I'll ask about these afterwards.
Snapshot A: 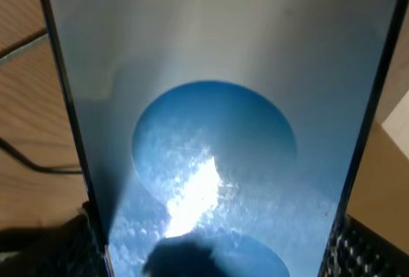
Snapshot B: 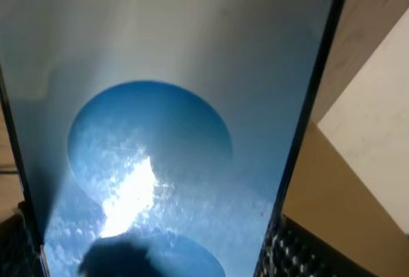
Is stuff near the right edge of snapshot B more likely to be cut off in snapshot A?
Yes
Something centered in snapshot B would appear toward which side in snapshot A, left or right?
Right
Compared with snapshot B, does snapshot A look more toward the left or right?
Left
